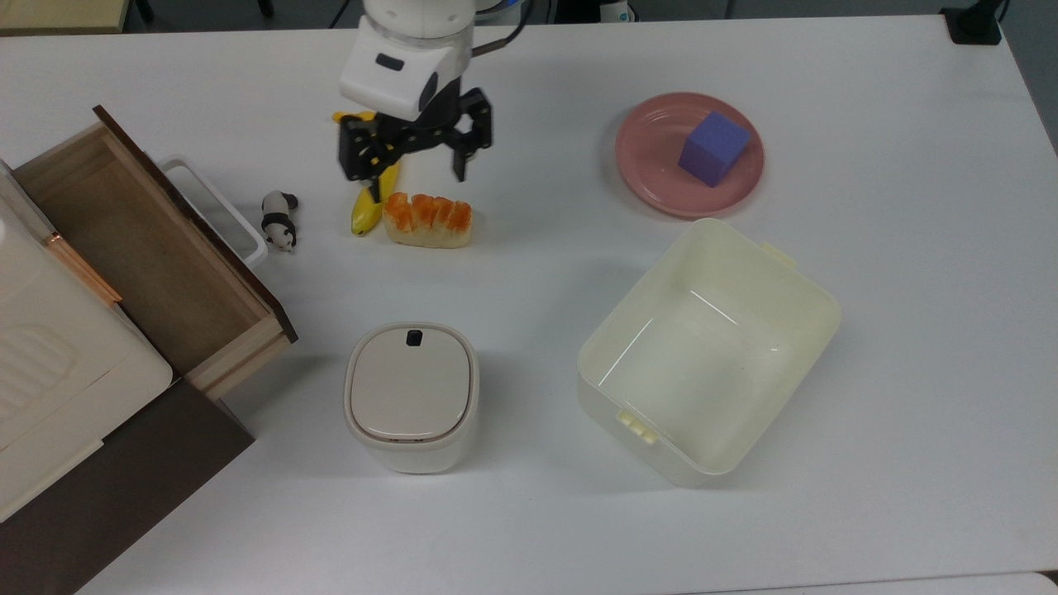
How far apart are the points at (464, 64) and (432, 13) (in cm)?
6.8
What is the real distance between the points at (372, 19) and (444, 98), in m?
0.091
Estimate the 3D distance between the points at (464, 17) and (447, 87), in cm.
6.9
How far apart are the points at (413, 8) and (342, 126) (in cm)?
15.7
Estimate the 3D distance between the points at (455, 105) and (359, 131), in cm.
8.8
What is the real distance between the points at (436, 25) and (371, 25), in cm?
5.4
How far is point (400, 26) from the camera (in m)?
0.551
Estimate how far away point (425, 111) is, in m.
0.627
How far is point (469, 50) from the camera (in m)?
0.605
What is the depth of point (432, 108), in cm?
62.8
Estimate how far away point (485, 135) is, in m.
0.727
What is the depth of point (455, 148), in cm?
71.4
